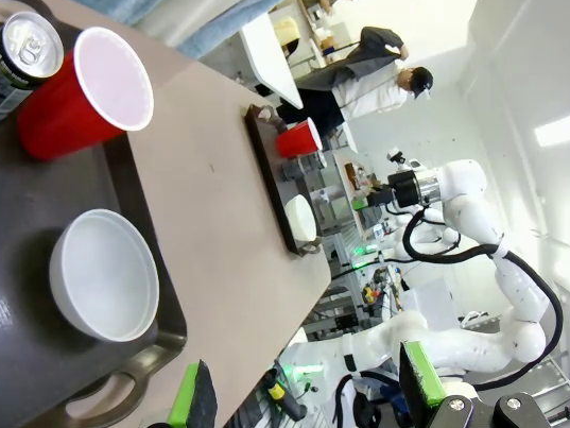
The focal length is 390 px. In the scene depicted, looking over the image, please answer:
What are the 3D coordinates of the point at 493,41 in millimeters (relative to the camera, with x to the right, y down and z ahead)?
(2011, -1672, 3100)

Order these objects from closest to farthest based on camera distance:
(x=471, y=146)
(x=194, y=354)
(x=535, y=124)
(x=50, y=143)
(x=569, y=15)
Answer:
1. (x=50, y=143)
2. (x=194, y=354)
3. (x=569, y=15)
4. (x=535, y=124)
5. (x=471, y=146)

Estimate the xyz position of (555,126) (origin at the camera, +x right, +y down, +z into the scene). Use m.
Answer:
(2.226, -0.720, 2.569)

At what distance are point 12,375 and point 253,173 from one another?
2.216ft

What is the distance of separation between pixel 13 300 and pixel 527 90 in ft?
12.169

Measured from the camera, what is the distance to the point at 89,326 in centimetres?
25.0

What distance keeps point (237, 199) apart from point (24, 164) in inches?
17.93

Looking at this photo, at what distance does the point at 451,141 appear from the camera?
4428 millimetres

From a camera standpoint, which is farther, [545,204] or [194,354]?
[545,204]

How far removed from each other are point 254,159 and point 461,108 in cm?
431.7

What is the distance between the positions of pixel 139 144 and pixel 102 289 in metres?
0.217

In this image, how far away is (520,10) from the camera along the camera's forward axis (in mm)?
2413

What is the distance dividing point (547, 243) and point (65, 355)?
160.63 inches

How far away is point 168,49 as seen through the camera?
626 mm

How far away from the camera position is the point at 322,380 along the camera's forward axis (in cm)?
100.1

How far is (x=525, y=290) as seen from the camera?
2.585 feet

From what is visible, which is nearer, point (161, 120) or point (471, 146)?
point (161, 120)

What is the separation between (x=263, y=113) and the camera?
3.231ft

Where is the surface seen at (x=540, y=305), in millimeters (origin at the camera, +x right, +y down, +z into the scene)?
(627, 224, 782)

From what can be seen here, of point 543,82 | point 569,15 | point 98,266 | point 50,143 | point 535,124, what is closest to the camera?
point 50,143

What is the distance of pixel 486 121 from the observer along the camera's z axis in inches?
155.81

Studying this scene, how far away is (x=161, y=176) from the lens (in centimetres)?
50.5

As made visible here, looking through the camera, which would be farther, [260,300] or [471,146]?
[471,146]
